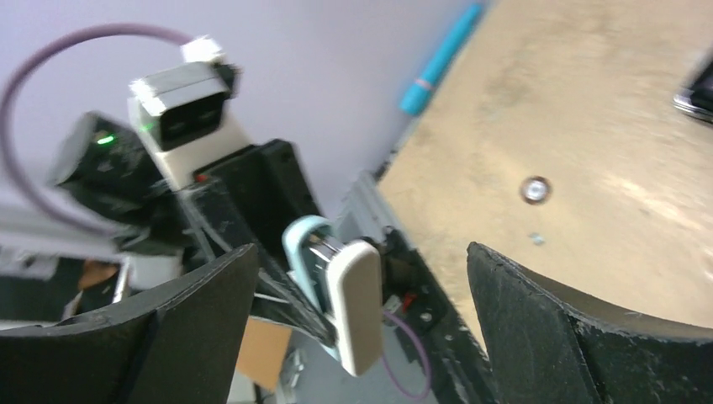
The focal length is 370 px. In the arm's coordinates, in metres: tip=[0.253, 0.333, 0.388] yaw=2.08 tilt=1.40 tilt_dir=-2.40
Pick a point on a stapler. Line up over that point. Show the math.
Stapler: at (335, 268)
Where the gripper would land: (661, 340)
Offset right in the picture ≈ -0.030 m
Offset up in the picture ≈ 0.010 m
Picture right, in the arm's axes = (cos(yaw), sin(yaw)) = (cos(2.08), sin(2.08)) = (-0.487, 0.873)
Picture up, in the arm's axes = (-sin(yaw), cos(yaw)) = (-0.873, -0.487)
Move = offset right × picture right + offset up × picture up = -0.030 × (-0.487, 0.873) + 0.010 × (-0.873, -0.487) = (0.006, -0.031) m
New position = tip + move = (0.253, 0.333) + (0.006, -0.031) = (0.259, 0.302) m
Distance to move = √(0.006² + (-0.031)²) = 0.032 m
Lined up before moving (within 0.02 m)? 0.032 ≥ 0.02, so no
